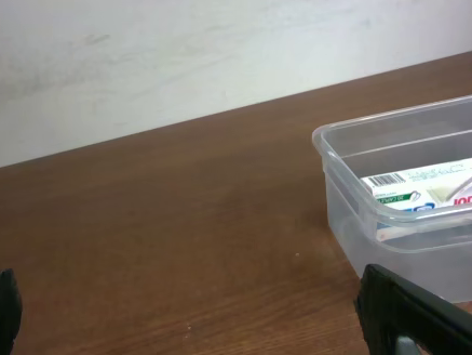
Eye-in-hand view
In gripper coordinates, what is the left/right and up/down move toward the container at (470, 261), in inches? right by 7.0 in, down by 3.3 in
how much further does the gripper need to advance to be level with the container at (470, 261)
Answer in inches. 4.0 in
